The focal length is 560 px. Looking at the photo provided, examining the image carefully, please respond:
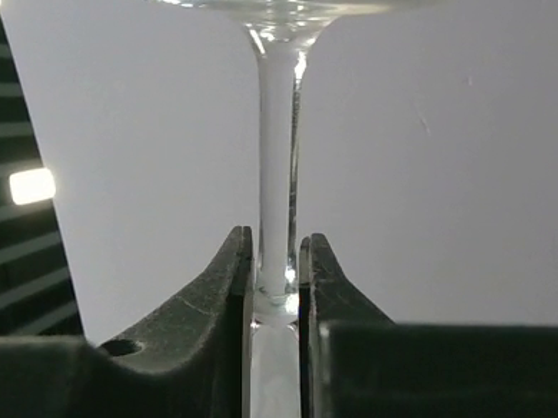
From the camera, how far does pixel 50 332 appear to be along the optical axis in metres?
2.426

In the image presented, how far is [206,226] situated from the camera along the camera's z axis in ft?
1.904

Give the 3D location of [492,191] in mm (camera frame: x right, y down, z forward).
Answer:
(185, -15, 476)

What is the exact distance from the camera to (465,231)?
0.494 m

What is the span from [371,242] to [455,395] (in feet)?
1.640

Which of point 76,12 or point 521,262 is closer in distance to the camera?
point 521,262

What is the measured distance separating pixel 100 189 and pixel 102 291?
0.392 feet

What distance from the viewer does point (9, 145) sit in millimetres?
2282

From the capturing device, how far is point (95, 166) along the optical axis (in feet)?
1.991

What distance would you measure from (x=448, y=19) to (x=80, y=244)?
0.454m

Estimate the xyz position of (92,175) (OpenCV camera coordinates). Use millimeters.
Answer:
(-200, -37, 611)

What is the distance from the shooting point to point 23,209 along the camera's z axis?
2.329m

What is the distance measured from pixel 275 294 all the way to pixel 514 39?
396 millimetres

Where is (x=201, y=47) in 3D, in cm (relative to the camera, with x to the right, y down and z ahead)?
(-7.3, -15.2, 52.8)

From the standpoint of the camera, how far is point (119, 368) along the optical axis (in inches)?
1.69

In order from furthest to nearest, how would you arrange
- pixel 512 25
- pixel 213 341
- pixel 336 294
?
pixel 512 25, pixel 336 294, pixel 213 341

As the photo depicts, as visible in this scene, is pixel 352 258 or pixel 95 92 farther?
pixel 95 92

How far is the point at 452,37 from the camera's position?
453 mm

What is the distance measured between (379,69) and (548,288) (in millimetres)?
242

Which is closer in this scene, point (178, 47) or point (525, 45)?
point (525, 45)

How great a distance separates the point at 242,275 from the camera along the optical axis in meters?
0.113

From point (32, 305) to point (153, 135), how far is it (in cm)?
202.9

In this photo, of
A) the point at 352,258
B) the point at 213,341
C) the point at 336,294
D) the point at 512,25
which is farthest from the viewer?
the point at 352,258
